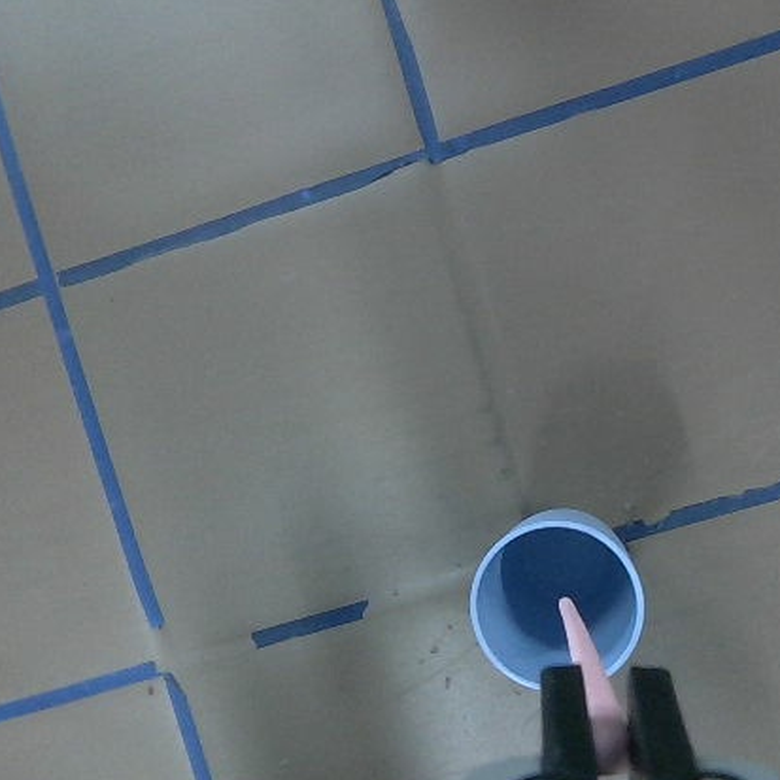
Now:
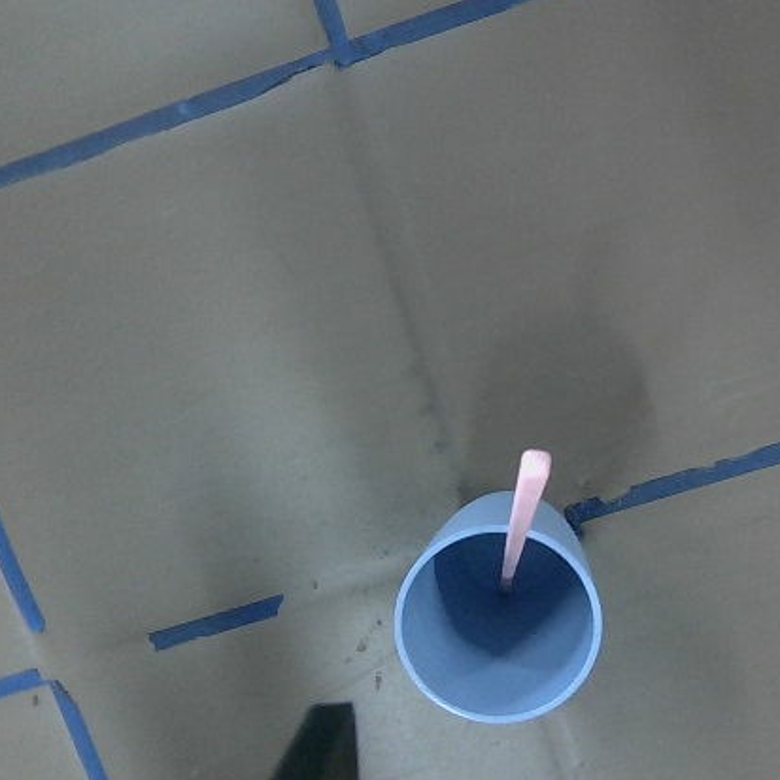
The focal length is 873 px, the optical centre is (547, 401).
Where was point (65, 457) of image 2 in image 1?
[192, 478]
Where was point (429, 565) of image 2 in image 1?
[498, 560]
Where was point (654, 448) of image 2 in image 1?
[690, 478]
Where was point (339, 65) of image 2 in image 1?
[431, 161]
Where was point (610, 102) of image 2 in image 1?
[654, 190]
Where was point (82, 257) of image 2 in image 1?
[218, 312]
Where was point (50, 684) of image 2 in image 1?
[163, 676]
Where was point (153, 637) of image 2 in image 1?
[256, 636]
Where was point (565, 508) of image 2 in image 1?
[613, 528]
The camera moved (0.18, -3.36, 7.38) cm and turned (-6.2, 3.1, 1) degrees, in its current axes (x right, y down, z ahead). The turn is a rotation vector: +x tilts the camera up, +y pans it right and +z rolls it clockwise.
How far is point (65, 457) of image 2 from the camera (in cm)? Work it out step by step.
Same point in image 1: (192, 478)
Lens distortion: small
Corrected for the turn = (192, 478) rotated by (6.2, -3.1, -1) degrees = (138, 391)
Shift in x = 138 - 65 = 73 px
Pixels from centre = 138 - 547 = -409 px
Depth = (focal length * move right - pixels from centre * move ahead) / shift = (873 * 0.18 - (-409) * 7.38) / 73 = (157.14 - (-3018.42)) / 73 = 3175.56 / 73 = 43.5 cm
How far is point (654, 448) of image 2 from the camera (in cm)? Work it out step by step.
Same point in image 1: (690, 478)
Lens distortion: small
Corrected for the turn = (690, 478) rotated by (6.2, -3.1, -1) degrees = (642, 381)
Shift in y = 381 - 448 = -67 px
Pixels from centre = 381 - 401 = -20 px
Depth = (focal length * move down - pixels from centre * move ahead) / shift = (873 * (-3.36) - (-20) * 7.38) / (-67) = (-2933.28 - (-147.6)) / (-67) = -2785.68 / (-67) = 41.6 cm
